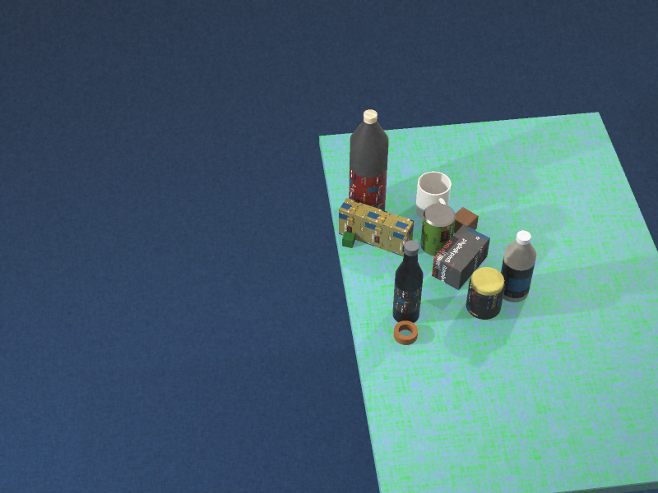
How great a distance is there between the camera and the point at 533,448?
7.563ft

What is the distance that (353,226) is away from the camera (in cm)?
264.9

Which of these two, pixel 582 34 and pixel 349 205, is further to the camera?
pixel 582 34

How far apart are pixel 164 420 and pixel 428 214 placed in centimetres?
113.2

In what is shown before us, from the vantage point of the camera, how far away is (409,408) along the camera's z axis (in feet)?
7.77

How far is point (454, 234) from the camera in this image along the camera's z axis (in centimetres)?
260.4

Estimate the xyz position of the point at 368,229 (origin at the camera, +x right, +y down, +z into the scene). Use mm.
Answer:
(91, -39, 2634)

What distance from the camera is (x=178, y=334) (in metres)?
3.47

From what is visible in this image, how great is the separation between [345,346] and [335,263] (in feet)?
1.09

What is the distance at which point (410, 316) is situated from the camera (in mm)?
2495

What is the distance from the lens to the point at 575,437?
7.618 ft

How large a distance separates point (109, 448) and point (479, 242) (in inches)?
50.48

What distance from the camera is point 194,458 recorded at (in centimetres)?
318.0

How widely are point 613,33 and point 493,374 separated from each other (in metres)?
2.43

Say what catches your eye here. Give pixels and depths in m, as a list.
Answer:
- bottle (408, 285): 2.412 m

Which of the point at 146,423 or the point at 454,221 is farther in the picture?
the point at 146,423

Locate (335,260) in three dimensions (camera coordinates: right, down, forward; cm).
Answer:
(2.3, 4.7, 366.6)

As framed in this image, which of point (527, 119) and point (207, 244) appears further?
point (207, 244)
